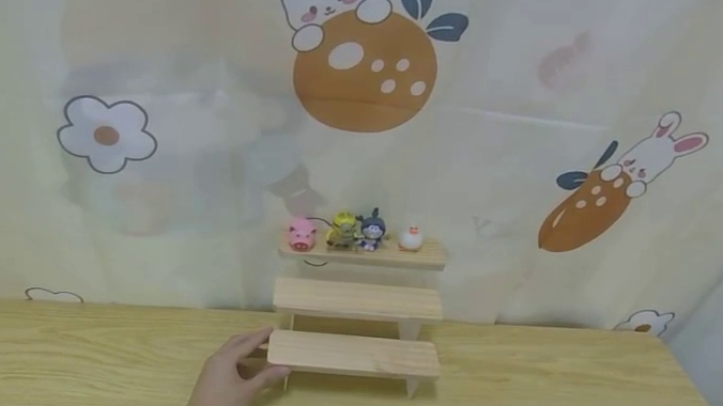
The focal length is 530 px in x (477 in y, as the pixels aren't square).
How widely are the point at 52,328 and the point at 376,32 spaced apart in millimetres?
548

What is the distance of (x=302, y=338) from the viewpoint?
0.612 m

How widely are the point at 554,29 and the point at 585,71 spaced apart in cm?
5.9

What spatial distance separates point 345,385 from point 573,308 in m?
0.364

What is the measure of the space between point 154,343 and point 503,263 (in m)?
0.461

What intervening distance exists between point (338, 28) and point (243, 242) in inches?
11.63

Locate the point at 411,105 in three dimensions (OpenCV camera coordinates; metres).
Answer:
(0.047, -0.104, 0.537)

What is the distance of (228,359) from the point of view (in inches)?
21.36

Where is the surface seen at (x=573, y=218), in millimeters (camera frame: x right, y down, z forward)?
(252, 23, 659)

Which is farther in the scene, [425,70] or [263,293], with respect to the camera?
[263,293]

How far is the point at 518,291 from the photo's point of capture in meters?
0.727

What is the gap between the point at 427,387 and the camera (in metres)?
0.633

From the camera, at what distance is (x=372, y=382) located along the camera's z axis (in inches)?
24.51

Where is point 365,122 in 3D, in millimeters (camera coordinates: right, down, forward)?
(3, -89, 548)

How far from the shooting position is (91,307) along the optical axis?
66.8 cm

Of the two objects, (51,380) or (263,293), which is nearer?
(51,380)

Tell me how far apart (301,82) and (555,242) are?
0.380 metres

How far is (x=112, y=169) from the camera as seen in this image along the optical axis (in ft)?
1.695

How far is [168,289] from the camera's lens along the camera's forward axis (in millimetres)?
666

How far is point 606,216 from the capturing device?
67.7cm
